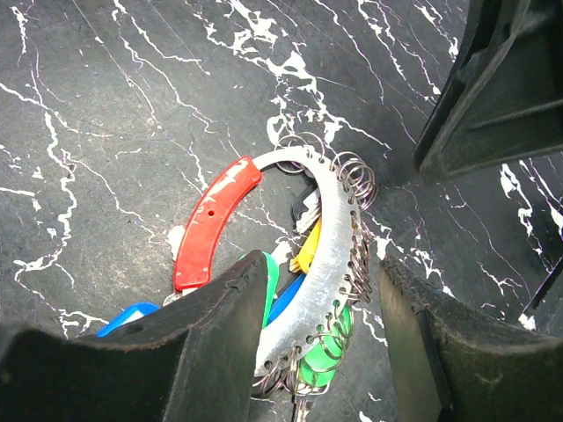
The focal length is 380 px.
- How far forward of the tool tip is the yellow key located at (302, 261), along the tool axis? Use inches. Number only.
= 1.3
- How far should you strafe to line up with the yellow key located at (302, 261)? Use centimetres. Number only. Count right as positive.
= -1.2
